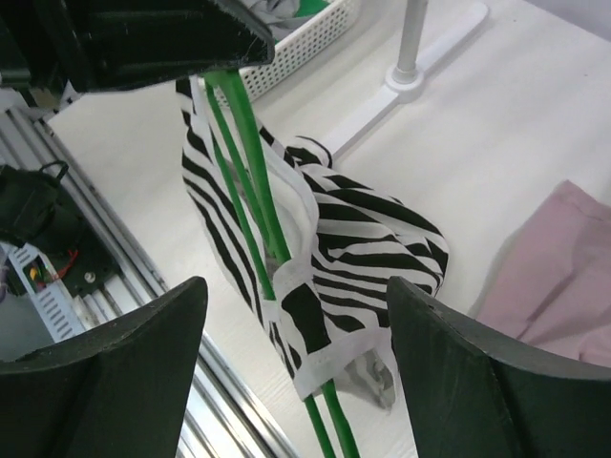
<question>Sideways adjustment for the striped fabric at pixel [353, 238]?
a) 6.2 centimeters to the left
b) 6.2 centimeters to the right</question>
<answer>b) 6.2 centimeters to the right</answer>
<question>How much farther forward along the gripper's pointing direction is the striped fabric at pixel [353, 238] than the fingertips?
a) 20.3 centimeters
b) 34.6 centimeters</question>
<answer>a) 20.3 centimeters</answer>
